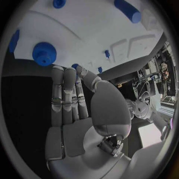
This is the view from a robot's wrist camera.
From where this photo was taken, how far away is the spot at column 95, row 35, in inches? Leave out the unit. 3.3
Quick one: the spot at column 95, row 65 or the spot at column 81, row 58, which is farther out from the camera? spot at column 95, row 65
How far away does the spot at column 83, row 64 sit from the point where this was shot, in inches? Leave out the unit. 7.3
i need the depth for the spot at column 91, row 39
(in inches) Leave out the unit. 3.7
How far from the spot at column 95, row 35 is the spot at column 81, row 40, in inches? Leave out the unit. 1.2
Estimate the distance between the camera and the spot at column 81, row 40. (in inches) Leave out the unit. 3.5
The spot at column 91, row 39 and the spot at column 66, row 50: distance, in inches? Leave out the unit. 2.5
